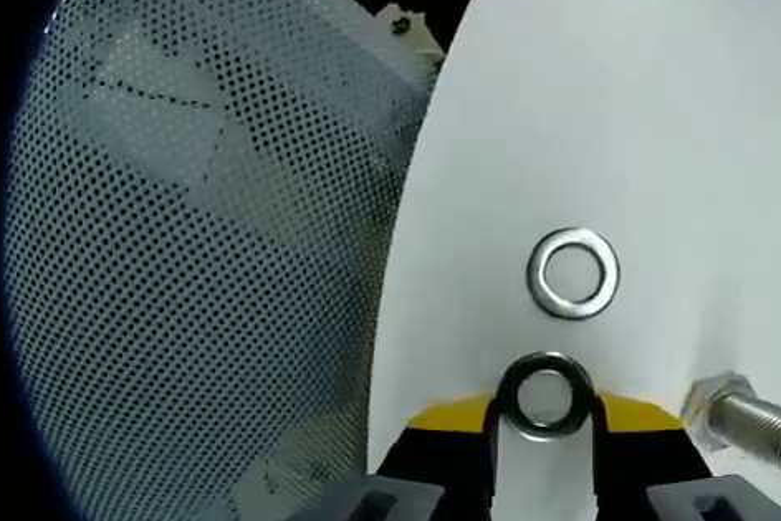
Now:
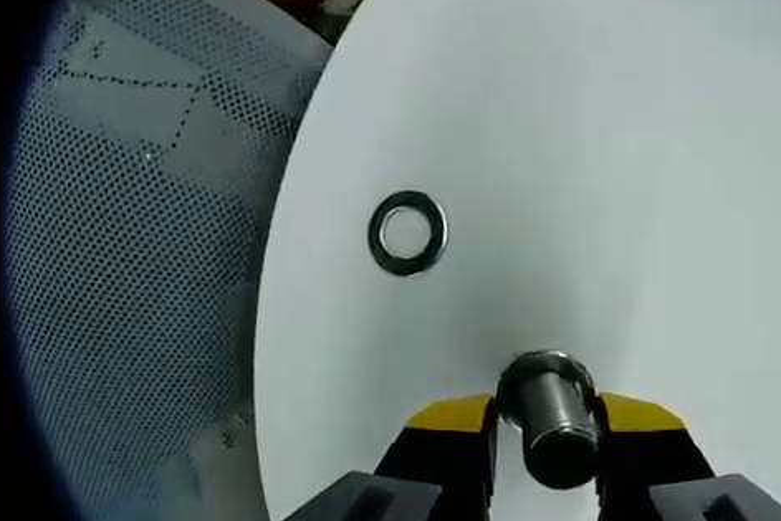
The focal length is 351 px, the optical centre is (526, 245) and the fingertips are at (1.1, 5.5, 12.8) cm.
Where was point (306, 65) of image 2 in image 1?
[408, 88]
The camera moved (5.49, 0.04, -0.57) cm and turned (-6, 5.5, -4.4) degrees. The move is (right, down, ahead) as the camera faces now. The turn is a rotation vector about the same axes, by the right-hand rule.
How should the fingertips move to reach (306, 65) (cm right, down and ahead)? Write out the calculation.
Match in image 1: (408, 88)
Lens distortion: too large to triangulate
Depth ≈ 15.4 cm
Right of the camera ≈ -12.7 cm
Down from the camera ≈ -10.5 cm
Offset = (right, down, depth) − fingertips = (-12.7, -10.5, 15.4) − (1.1, 5.5, 12.8) = (-13.8, -16.0, 2.6) cm
Would the fingertips close on that exact spot? no
